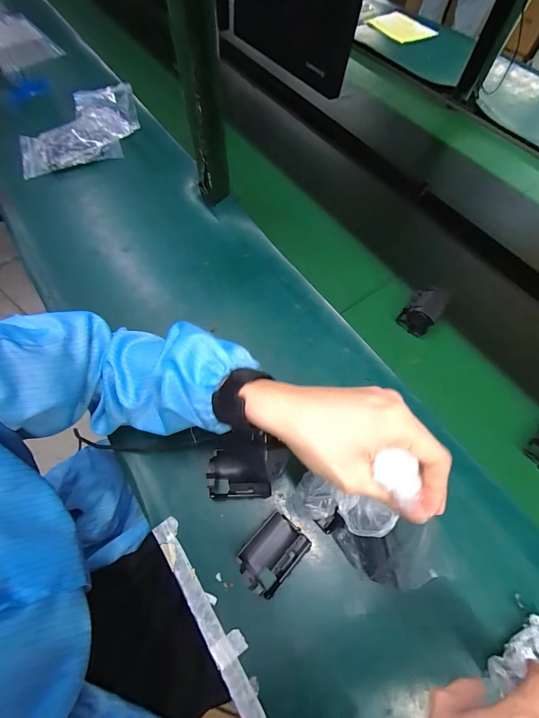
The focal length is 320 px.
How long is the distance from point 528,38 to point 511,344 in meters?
2.432

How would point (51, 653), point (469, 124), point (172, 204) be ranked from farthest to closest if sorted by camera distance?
point (469, 124) → point (172, 204) → point (51, 653)

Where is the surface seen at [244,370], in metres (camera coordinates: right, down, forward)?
(-0.022, 0.010, 0.275)

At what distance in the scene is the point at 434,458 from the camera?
21.7cm

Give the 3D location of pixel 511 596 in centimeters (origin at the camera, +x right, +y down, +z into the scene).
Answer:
(25.4, 24.9, 33.1)

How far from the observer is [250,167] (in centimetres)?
70.5

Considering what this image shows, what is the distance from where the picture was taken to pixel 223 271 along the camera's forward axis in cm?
51.1

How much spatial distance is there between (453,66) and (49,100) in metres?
1.134

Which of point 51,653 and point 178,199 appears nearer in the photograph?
point 51,653

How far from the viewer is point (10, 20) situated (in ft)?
3.381

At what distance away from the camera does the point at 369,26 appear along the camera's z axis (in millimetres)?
911

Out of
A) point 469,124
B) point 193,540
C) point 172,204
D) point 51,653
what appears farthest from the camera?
point 469,124

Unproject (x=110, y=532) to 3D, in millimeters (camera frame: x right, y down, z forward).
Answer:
(-223, 244, 442)

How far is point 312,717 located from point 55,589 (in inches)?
10.35

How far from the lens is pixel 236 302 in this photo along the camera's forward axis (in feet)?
1.638

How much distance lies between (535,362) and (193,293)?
0.579 metres

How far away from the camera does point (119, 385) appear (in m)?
0.311

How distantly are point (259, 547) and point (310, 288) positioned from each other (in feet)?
1.173

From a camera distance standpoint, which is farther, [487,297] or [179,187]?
[179,187]

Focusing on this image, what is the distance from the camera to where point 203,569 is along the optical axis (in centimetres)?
34.2

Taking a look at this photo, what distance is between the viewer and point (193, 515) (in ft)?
1.204

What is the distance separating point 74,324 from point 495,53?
3.228ft

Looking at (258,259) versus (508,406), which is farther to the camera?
(258,259)
